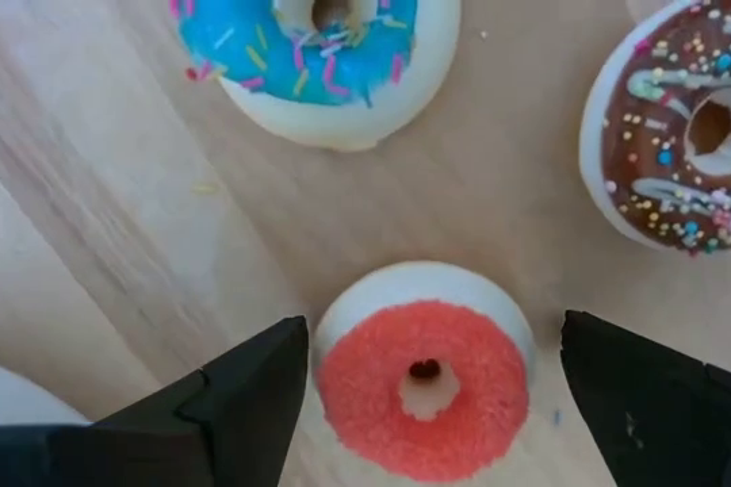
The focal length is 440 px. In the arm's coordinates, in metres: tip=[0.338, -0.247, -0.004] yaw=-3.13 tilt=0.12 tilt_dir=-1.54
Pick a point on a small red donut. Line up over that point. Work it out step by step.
Small red donut: at (425, 392)
Spot straight below the gripper: (431, 324)
Error right in the picture ≈ -0.002 m
Error up in the picture ≈ -0.008 m
Picture right, in the arm's axes = (cos(yaw), sin(yaw)) = (cos(-3.13), sin(-3.13)) = (-1.000, -0.012)
Picture up, in the arm's axes = (-sin(yaw), cos(yaw)) = (0.012, -1.000)
Move = error right × picture right + error up × picture up = -0.002 × (-1.000, -0.012) + (-0.008) × (0.012, -1.000) = (0.002, 0.008) m
Goal = tip + move = (0.338, -0.247) + (0.002, 0.008) = (0.340, -0.239) m
Length of the move = √(0.002² + 0.008²) = 0.008 m
Lined up before moving (within 0.02 m)? 0.008 < 0.02, so yes
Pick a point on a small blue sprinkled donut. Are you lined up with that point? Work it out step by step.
Small blue sprinkled donut: at (320, 54)
Spot straight below the gripper: (431, 324)
Error right in the picture ≈ -0.021 m
Error up in the picture ≈ 0.058 m
Picture right, in the arm's axes = (cos(yaw), sin(yaw)) = (cos(-3.13), sin(-3.13)) = (-1.000, -0.012)
Picture up, in the arm's axes = (-sin(yaw), cos(yaw)) = (0.012, -1.000)
Move = error right × picture right + error up × picture up = -0.021 × (-1.000, -0.012) + 0.058 × (0.012, -1.000) = (0.022, -0.058) m
Goal = tip + move = (0.338, -0.247) + (0.022, -0.058) = (0.360, -0.305) m
Length of the move = √(0.022² + (-0.058)²) = 0.062 m
Lined up (within 0.02 m)? 0.062 ≥ 0.02, so no
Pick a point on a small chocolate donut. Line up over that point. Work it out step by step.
Small chocolate donut: at (705, 122)
Spot straight below the gripper: (431, 324)
Error right in the picture ≈ 0.054 m
Error up in the picture ≈ 0.047 m
Picture right, in the arm's axes = (cos(yaw), sin(yaw)) = (cos(-3.13), sin(-3.13)) = (-1.000, -0.012)
Picture up, in the arm's axes = (-sin(yaw), cos(yaw)) = (0.012, -1.000)
Move = error right × picture right + error up × picture up = 0.054 × (-1.000, -0.012) + 0.047 × (0.012, -1.000) = (-0.053, -0.048) m
Goal = tip + move = (0.338, -0.247) + (-0.053, -0.048) = (0.285, -0.295) m
Length of the move = √((-0.053)² + (-0.048)²) = 0.072 m
Lined up before moving (within 0.02 m)? 0.072 ≥ 0.02, so no
